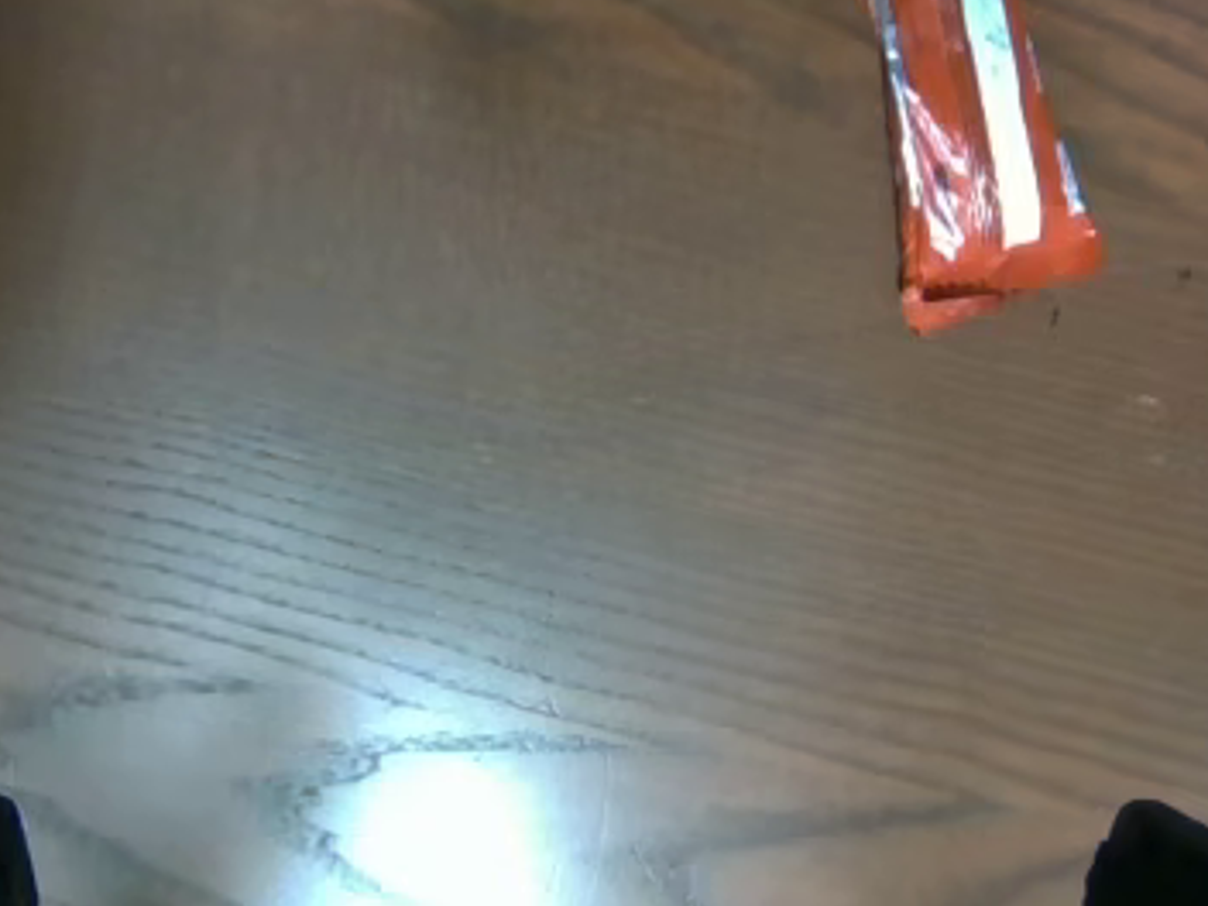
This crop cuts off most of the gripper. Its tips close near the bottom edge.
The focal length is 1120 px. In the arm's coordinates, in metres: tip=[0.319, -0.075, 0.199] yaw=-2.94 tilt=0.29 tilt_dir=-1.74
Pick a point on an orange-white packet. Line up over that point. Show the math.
Orange-white packet: at (1000, 238)
Where the gripper would land: (464, 449)
Error right in the image ≈ 0.133 m
Error up in the image ≈ 0.057 m
Image right, in the arm's axes = (cos(yaw), sin(yaw)) = (cos(-2.94), sin(-2.94)) = (-0.980, -0.200)
Image up, in the arm's axes = (-sin(yaw), cos(yaw)) = (0.200, -0.980)
Move = error right × image right + error up × image up = 0.133 × (-0.980, -0.200) + 0.057 × (0.200, -0.980) = (-0.119, -0.082) m
Target = tip + move = (0.319, -0.075) + (-0.119, -0.082) = (0.200, -0.157) m
Distance to move = √((-0.119)² + (-0.082)²) = 0.145 m
Lined up already (within 0.02 m)? 0.145 ≥ 0.02, so no
